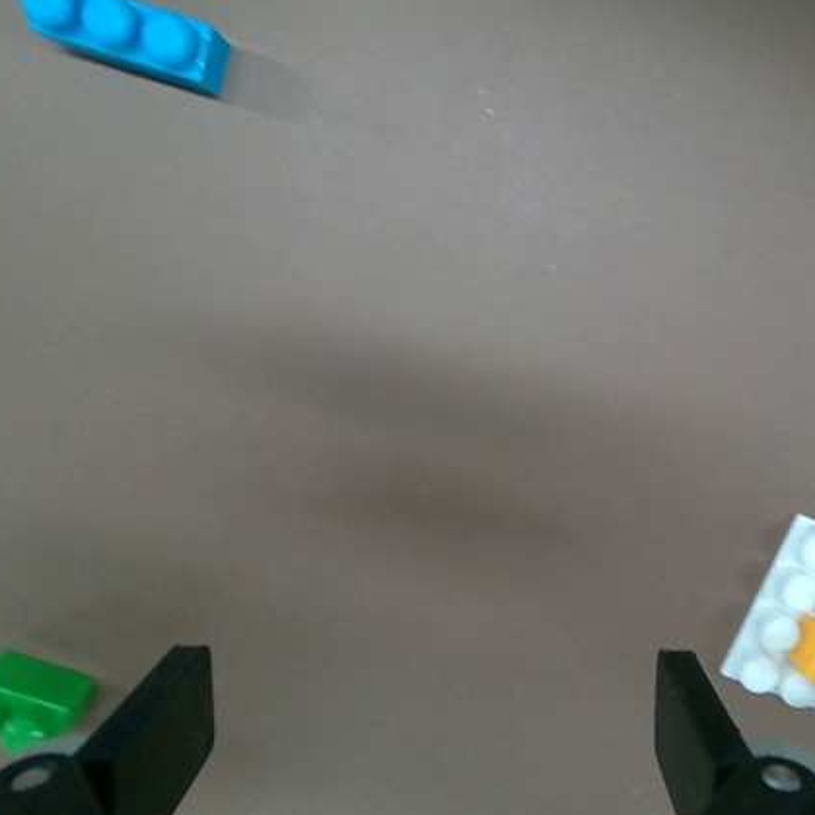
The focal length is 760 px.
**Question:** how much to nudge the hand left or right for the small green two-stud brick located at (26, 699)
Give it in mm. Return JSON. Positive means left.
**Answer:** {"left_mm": 279}

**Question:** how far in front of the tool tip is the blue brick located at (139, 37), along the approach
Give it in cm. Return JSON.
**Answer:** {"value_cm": 26.4}

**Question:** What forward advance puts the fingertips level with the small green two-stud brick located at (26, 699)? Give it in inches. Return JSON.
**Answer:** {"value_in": 11.5}

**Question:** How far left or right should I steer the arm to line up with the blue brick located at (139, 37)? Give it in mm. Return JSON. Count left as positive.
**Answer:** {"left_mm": 178}

